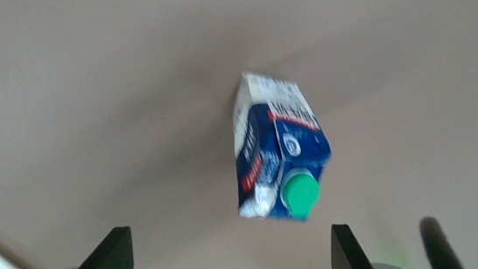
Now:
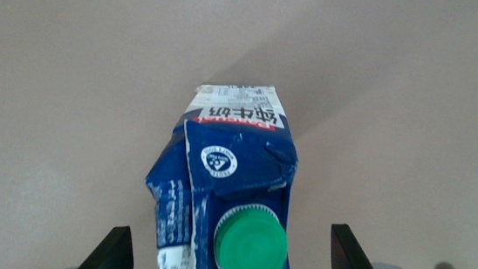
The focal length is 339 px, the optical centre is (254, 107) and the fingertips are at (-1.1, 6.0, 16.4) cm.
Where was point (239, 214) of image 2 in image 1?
[300, 175]
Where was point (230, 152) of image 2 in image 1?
[296, 141]
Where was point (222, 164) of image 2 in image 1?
[293, 148]
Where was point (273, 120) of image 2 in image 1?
[312, 122]
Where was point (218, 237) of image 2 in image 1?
[288, 186]
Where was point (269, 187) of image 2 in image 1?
[315, 165]
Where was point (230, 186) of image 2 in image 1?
[298, 161]
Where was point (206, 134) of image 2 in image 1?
[284, 128]
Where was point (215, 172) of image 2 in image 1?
[291, 152]
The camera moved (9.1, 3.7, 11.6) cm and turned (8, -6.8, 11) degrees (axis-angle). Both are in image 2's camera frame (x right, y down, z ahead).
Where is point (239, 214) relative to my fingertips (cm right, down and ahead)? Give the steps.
Match in image 1: (300, 175)
Lens distortion: small
Without the rotation = (300, 175) rotated by (-8, 6.8, -11) degrees = (362, 213)
Parallax in x = 362 - 239 = 123 px
Pixels from centre = 362 - 254 = 108 px
Depth = (focal length · move right - pixels from centre · move ahead) / parallax = (339 · 9.1 - 108 · 11.6) / 123 = (3084.9 - 1252.8) / 123 = 1832.1 / 123 = 14.9 cm
Right of the camera = (x - centre x) · depth / focal length = (239 - 254) · 14.9 / 339 = -0.7 cm
Down from the camera = (y - centre y) · depth / focal length = (214 - 107) · 14.9 / 339 = 4.7 cm
Offset = (right, down, depth) - fingertips = (-0.7, 4.7, 14.9) - (-1.1, 6.0, 16.4) = (0.4, -1.3, -1.5) cm
Would closing now pinch that exact spot? maybe
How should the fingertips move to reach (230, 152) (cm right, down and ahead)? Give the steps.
Match in image 1: (296, 141)
Lens distortion: small
Without the rotation = (296, 141) rotated by (-8, 6.8, -11) degrees = (350, 178)
Parallax in x = 350 - 230 = 120 px
Pixels from centre = 350 - 254 = 96 px
Depth = (focal length · move right - pixels from centre · move ahead) / parallax = (339 · 9.1 - 96 · 11.6) / 120 = (3084.9 - 1113.6) / 120 = 1971.3 / 120 = 16.4 cm
Right of the camera = (x - centre x) · depth / focal length = (230 - 254) · 16.4 / 339 = -1.2 cm
Down from the camera = (y - centre y) · depth / focal length = (152 - 107) · 16.4 / 339 = 2.2 cm
Offset = (right, down, depth) - fingertips = (-1.2, 2.2, 16.4) - (-1.1, 6.0, 16.4) = (-0.1, -3.8, 0.0) cm
Would closing now pinch that exact spot? no
